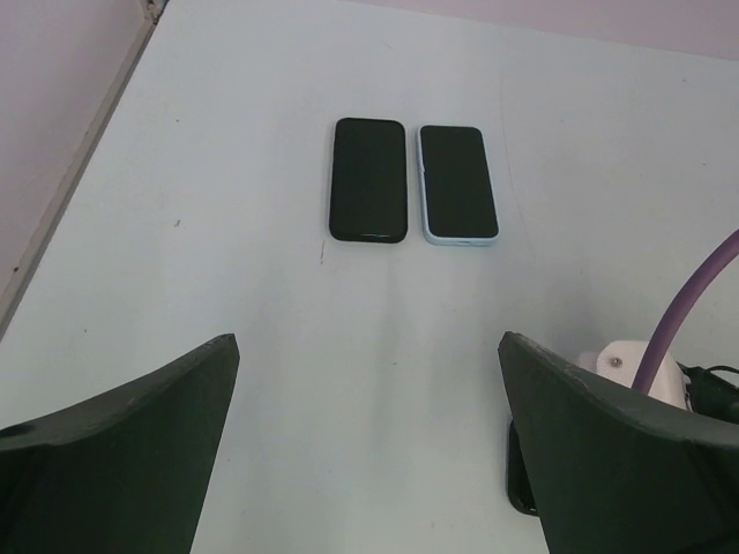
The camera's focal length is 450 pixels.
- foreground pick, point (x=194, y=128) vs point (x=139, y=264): point (x=139, y=264)
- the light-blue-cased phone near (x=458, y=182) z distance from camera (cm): 46.0
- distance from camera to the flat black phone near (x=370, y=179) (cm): 45.1
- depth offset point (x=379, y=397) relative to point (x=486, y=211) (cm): -7.8
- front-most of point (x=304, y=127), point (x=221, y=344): point (x=221, y=344)
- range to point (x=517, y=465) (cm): 35.4
